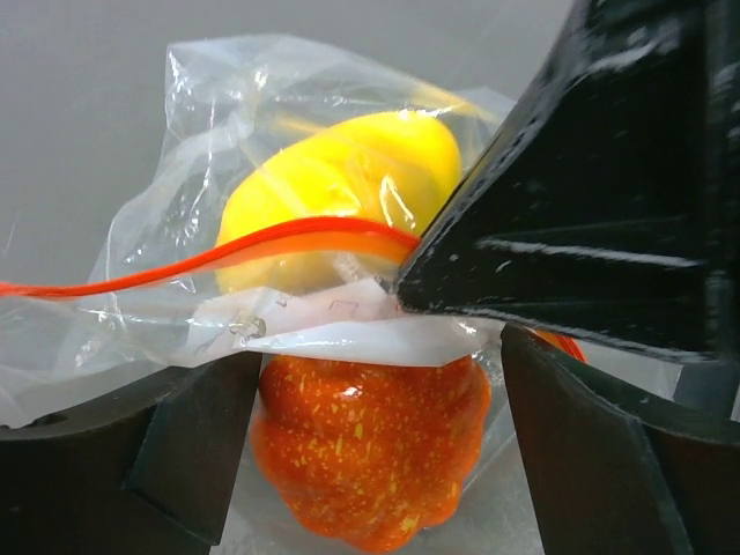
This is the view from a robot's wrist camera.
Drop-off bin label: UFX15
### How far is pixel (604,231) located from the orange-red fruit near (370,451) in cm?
8.1

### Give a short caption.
Gripper over a bag of colorful objects

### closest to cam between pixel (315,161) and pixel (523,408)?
pixel (523,408)

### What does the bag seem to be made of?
The bag seems to be made of clear plastic.

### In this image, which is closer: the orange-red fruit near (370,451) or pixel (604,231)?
pixel (604,231)

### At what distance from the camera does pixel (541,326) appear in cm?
11.1

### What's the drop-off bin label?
The drop-off bin label is UFX15.

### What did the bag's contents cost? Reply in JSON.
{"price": null, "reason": "can't tell from the photo"}

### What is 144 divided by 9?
144 divided by 9 is 16.

